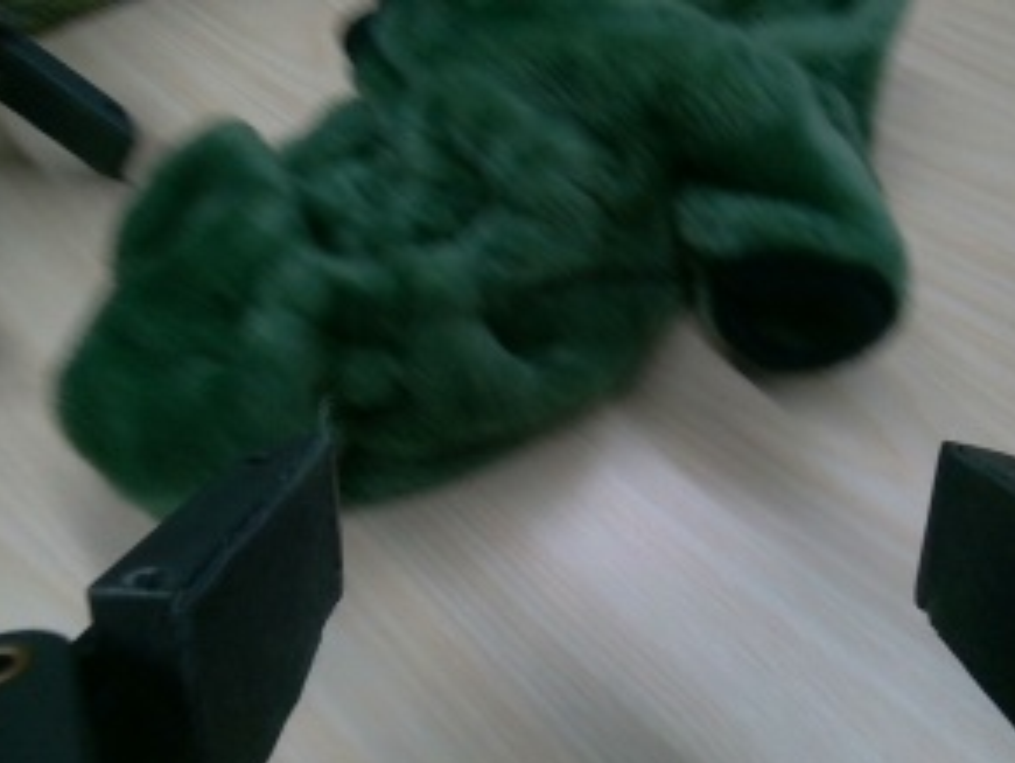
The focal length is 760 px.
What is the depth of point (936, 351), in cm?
20.3
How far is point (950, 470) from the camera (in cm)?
9.1
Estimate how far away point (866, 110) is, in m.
0.218
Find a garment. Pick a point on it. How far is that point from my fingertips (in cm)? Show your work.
Where the fingertips would meet: pixel (615, 464), depth ≈ 11.2 cm
Garment: pixel (512, 246), depth ≈ 16.5 cm
Forward = object depth - fingertip depth = 16.5 - 11.2 = 5.3 cm
Right of the fingertips ≈ -1.8 cm
Down from the fingertips ≈ -4.4 cm
Straight-line distance = √(forward² + right² + down²) = √(5.3² + (-1.8)² + (-4.4)²) = 7.1 cm
